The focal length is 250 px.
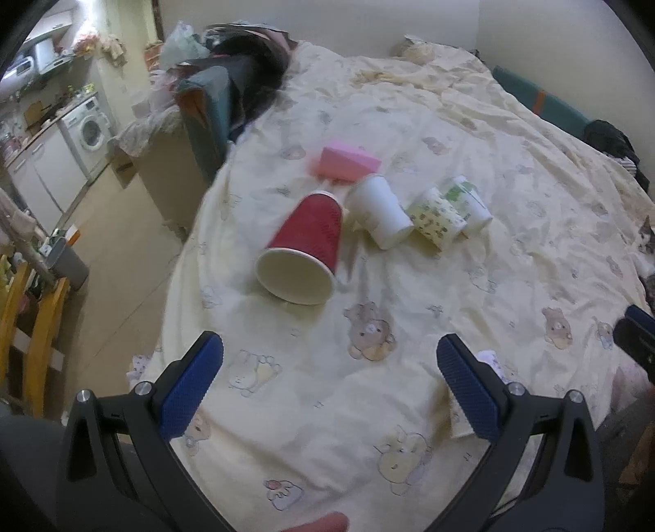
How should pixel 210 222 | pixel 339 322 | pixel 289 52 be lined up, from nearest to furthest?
pixel 339 322 < pixel 210 222 < pixel 289 52

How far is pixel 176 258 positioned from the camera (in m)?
0.987

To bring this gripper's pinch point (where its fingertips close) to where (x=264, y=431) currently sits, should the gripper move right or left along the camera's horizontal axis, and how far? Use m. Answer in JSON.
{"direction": "left", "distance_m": 0.053}

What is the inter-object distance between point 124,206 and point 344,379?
177.8cm

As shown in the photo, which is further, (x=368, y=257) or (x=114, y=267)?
(x=114, y=267)

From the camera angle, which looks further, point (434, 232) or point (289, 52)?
point (289, 52)

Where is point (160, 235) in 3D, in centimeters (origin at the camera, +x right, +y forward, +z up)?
(-85.5, 106.5, 14.1)

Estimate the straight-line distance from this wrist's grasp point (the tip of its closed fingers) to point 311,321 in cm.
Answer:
14.6

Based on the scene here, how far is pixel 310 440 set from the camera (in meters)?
0.170

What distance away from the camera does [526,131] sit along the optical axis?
0.555m

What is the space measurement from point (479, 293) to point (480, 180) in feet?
0.849

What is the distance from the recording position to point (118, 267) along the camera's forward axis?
0.960m

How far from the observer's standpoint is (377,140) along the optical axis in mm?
500

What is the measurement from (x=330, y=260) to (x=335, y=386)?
0.126 meters

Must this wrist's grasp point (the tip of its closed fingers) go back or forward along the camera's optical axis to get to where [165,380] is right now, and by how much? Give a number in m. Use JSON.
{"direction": "back", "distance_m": 0.063}

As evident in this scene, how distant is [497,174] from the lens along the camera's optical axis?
1.385 feet

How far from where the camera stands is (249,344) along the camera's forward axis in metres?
0.233

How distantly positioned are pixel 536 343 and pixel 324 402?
0.923 ft

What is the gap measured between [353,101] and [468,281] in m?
0.604

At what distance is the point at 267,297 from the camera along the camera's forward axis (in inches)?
11.11

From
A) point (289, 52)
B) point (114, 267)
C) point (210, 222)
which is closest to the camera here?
point (210, 222)

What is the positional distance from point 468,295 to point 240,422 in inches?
11.60

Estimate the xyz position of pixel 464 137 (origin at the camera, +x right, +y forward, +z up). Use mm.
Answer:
(357, 539, 333)

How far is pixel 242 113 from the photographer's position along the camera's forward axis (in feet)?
1.695

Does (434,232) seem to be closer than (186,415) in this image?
No

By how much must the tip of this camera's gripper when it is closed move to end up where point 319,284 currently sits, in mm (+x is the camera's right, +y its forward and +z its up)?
(-10, 123, 13)

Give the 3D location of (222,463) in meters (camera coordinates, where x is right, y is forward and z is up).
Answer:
(-0.086, 0.141, -0.161)
